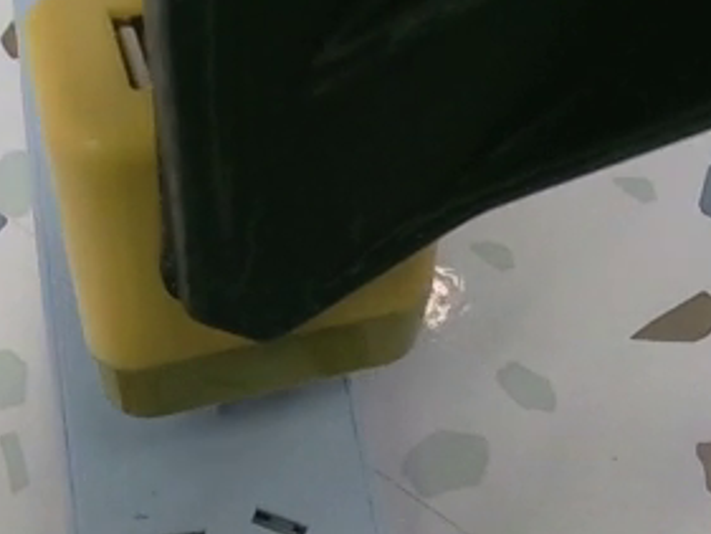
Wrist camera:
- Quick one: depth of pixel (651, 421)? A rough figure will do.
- 174 mm.
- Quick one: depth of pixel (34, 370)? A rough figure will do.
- 171 mm.
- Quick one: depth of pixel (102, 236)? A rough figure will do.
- 94 mm.
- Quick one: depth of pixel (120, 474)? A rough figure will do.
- 133 mm.
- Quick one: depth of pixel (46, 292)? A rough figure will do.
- 146 mm.
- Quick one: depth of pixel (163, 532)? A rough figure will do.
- 131 mm.
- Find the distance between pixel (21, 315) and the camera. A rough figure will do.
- 175 mm.
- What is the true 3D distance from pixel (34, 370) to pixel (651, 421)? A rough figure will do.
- 109 mm.
